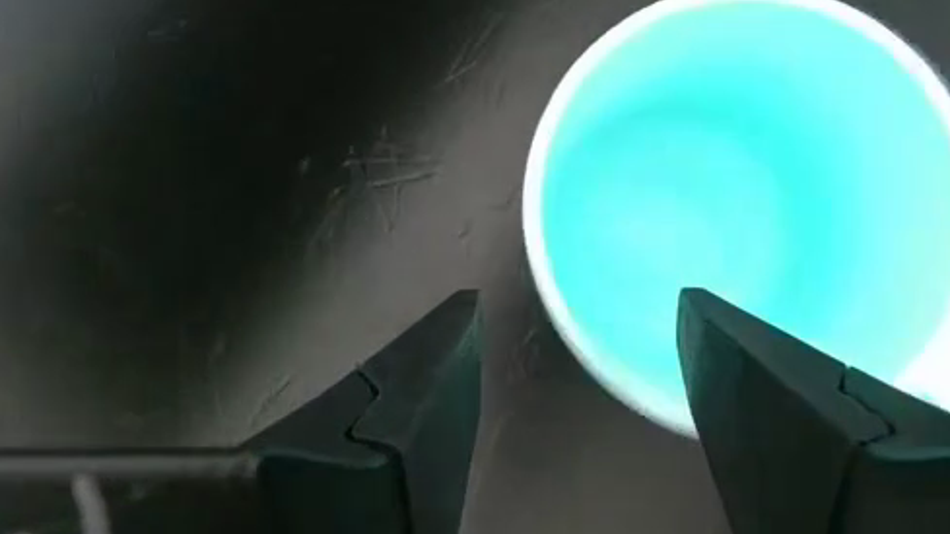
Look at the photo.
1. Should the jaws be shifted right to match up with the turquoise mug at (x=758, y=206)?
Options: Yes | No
Yes
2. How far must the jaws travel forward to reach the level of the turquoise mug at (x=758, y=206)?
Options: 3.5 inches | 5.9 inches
3.5 inches
